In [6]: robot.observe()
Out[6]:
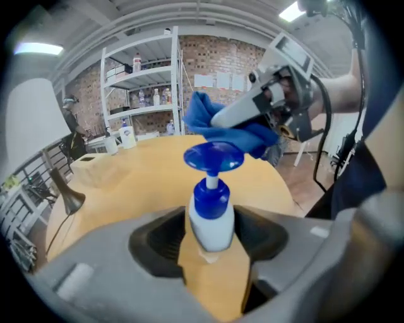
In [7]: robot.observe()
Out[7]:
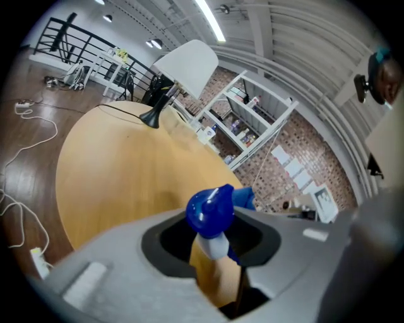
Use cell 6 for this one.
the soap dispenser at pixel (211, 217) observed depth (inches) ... 3
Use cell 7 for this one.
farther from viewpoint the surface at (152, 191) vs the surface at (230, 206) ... surface at (152, 191)
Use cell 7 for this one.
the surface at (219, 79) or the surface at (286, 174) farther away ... surface at (219, 79)
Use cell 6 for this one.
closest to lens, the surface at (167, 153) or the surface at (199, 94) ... surface at (199, 94)
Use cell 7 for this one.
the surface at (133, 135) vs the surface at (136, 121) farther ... surface at (136, 121)
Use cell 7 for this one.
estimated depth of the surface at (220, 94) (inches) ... 51
